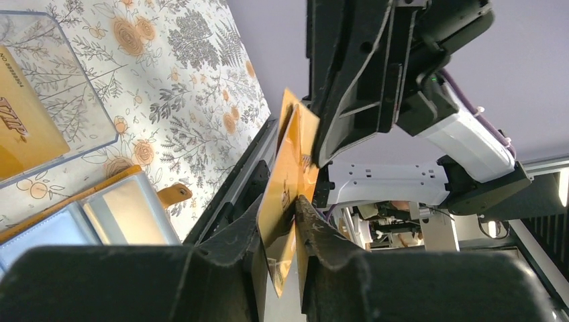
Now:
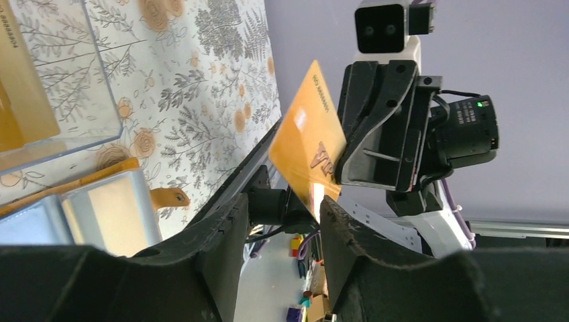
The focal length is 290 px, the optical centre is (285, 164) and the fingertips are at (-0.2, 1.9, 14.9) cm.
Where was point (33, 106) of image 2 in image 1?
[44, 131]
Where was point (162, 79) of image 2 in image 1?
[148, 96]
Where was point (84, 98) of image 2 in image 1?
[84, 121]
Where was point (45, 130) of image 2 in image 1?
[58, 149]
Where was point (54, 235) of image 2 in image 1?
[82, 234]
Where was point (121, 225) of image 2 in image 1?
[136, 223]
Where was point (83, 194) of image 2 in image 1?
[99, 198]
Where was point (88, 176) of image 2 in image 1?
[100, 183]
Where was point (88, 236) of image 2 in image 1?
[110, 233]
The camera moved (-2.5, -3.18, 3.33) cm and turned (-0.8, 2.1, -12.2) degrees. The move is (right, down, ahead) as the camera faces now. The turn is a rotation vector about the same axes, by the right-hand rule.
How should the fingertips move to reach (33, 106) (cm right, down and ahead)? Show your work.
Same point in image 1: (44, 131)
Lens distortion: small
With the camera's turn undone = (44, 131) rotated by (0.8, -2.1, 12.2) degrees = (38, 73)
Shift in y = 73 - 106 = -33 px
Pixels from centre = 73 - 164 = -91 px
Depth = (focal length * move down - pixels from centre * move ahead) / shift = (290 * (-3.18) - (-91) * 3.33) / (-33) = (-922.2 - (-303.03)) / (-33) = -619.17 / (-33) = 18.8 cm
Right of the camera: about -16.7 cm
Down from the camera: about -3.8 cm
Offset = (right, down, depth) - fingertips = (-16.7, -3.8, 18.8) - (-0.2, 1.9, 14.9) = (-16.5, -5.7, 3.9) cm
Between the fingers? no
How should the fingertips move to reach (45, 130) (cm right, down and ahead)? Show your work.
Same point in image 1: (58, 149)
Lens distortion: small
With the camera's turn undone = (58, 149) rotated by (0.8, -2.1, 12.2) degrees = (49, 94)
Shift in y = 94 - 130 = -36 px
Pixels from centre = 94 - 164 = -70 px
Depth = (focal length * move down - pixels from centre * move ahead) / shift = (290 * (-3.18) - (-70) * 3.33) / (-36) = (-922.2 - (-233.1)) / (-36) = -689.1 / (-36) = 19.1 cm
Right of the camera: about -16.1 cm
Down from the camera: about -2.3 cm
Offset = (right, down, depth) - fingertips = (-16.1, -2.3, 19.1) - (-0.2, 1.9, 14.9) = (-15.9, -4.2, 4.2) cm
Between the fingers? no
